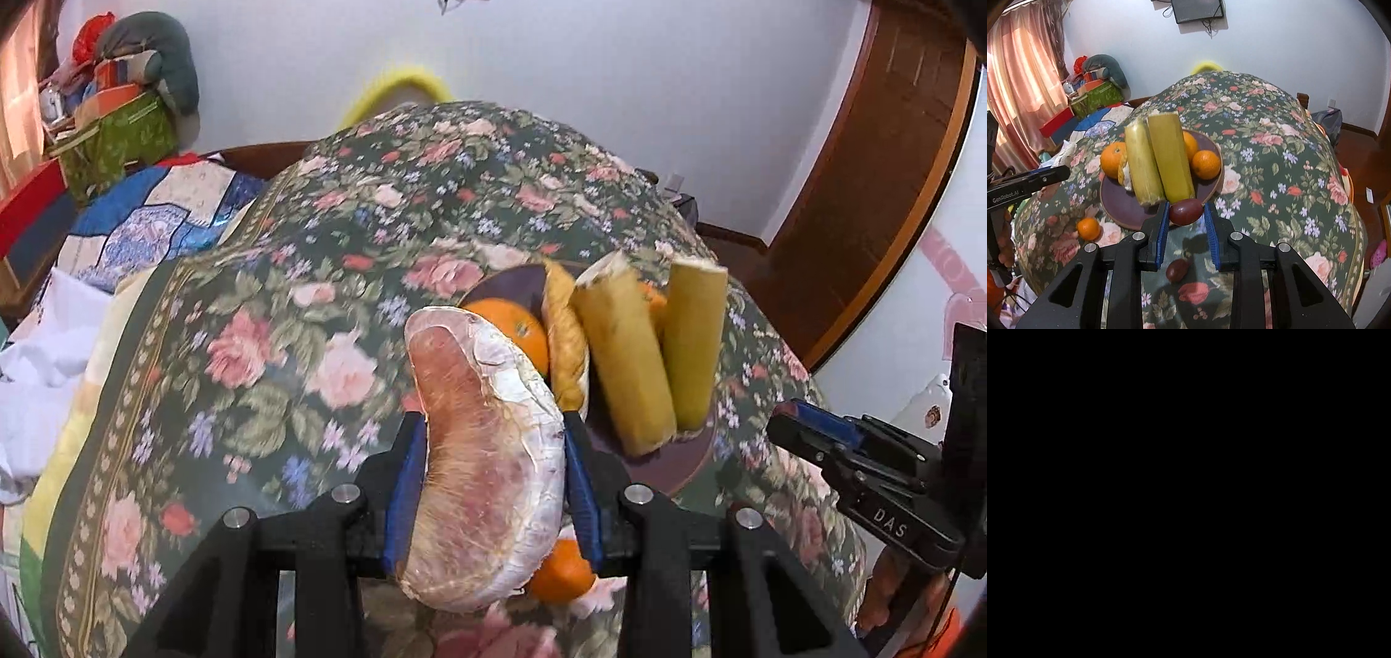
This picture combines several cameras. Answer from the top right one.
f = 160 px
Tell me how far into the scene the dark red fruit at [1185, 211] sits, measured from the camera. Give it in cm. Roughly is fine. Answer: 11 cm
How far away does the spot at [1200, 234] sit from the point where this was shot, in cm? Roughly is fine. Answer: 16 cm
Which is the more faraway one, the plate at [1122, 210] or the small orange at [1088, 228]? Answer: the plate
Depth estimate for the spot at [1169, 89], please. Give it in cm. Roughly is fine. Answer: 60 cm
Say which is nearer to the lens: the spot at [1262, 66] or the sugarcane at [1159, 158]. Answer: the sugarcane at [1159, 158]
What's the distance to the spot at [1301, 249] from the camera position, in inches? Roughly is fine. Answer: 5 in
